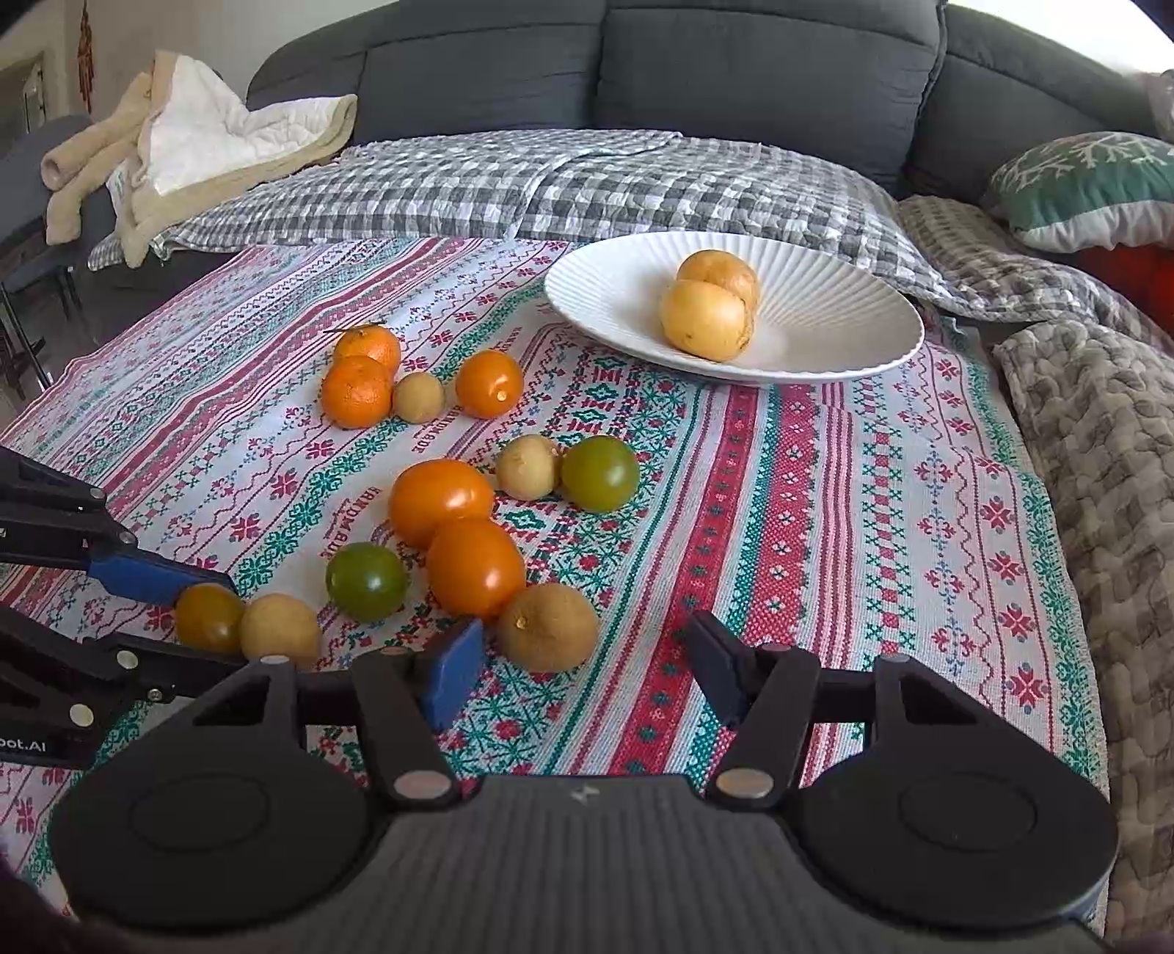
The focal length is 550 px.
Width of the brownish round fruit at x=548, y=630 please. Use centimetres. 3 cm
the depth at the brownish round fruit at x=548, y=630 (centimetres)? 15 cm
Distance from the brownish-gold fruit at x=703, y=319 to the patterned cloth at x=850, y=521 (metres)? 0.12 m
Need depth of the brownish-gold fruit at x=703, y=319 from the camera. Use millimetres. 252 mm
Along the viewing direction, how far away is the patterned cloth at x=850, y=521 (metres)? 0.20 m
